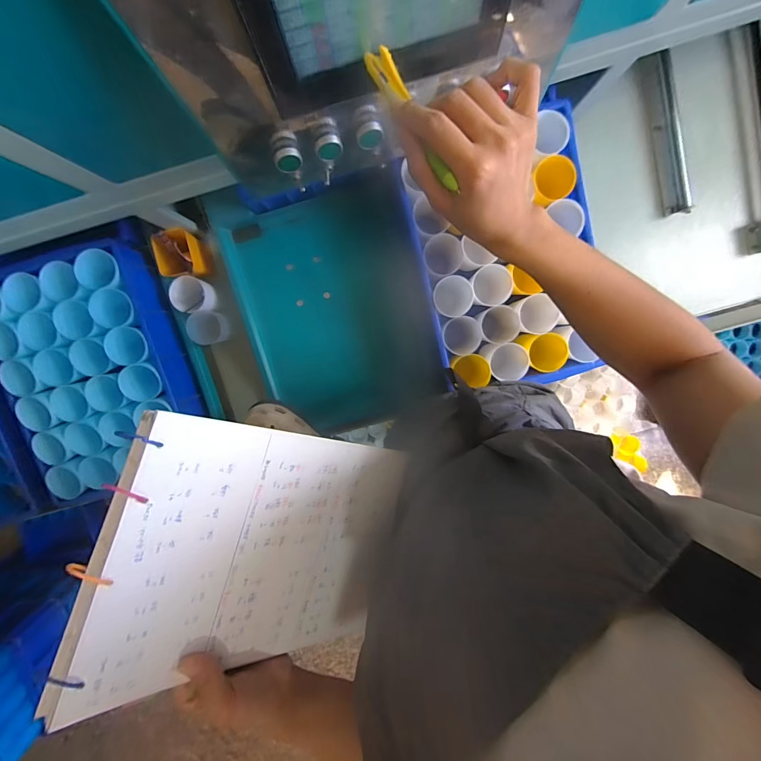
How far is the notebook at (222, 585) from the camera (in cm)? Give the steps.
Endpoints: (47, 730), (392, 453)
Actual span ≈ 40.2 cm
Apparent span = √((392 − 47)² + (730 − 453)²) = 442 px
Focal length ≈ 360 px
Depth = focal length × actual span / apparent span = 360 × 40.2 / 442 = 32.7 cm
